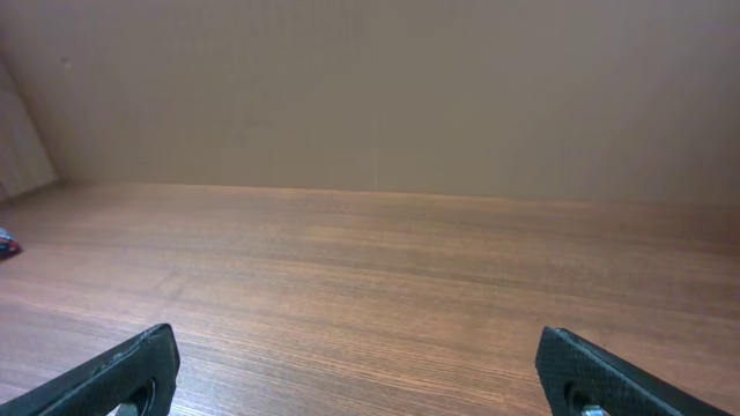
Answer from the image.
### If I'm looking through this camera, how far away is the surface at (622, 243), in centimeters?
About 45.3 cm from the camera.

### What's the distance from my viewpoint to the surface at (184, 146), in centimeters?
Looks like 75.3 cm.

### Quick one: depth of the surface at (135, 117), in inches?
Somewhere near 29.8 in.

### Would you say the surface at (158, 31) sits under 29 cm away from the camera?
nope

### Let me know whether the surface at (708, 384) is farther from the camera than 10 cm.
yep

